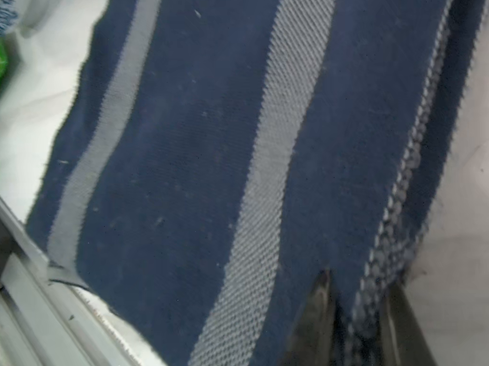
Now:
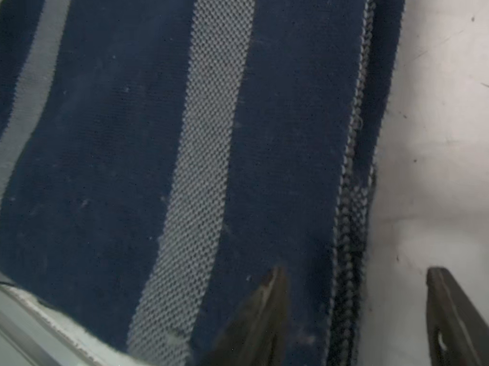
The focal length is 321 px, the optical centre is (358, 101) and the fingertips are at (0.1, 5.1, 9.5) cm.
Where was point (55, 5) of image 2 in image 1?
[140, 29]
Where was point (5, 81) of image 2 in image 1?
[93, 97]
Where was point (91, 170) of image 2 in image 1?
[167, 188]
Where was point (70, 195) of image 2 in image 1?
[147, 211]
